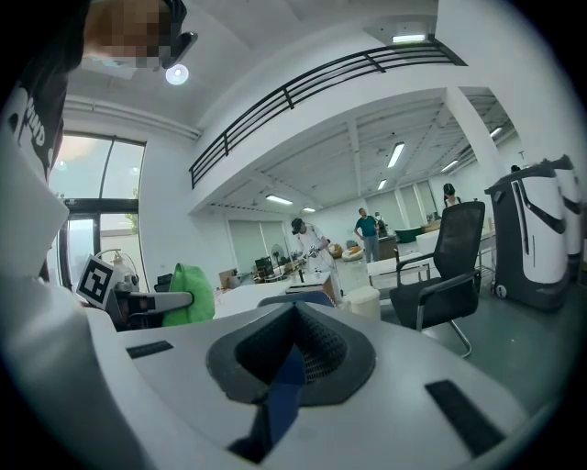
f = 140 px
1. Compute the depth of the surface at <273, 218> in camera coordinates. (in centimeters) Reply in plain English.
Depth: 626 centimetres.
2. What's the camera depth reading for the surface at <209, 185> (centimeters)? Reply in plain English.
248 centimetres.
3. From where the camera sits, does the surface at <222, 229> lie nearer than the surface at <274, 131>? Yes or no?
no
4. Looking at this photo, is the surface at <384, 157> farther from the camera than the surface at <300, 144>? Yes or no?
yes
